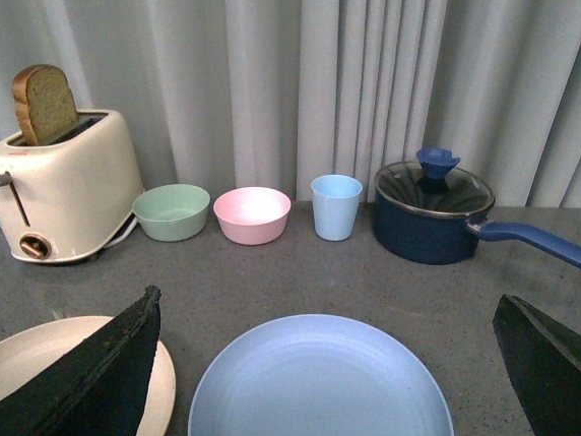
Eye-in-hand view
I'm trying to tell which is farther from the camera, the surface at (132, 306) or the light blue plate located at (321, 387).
The light blue plate located at (321, 387).
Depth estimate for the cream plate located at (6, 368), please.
15.4 in.
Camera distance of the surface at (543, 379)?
3.3 in.
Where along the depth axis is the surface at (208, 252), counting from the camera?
23.1 in.
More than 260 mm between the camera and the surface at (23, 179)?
Yes.
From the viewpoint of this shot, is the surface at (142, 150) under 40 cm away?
No.
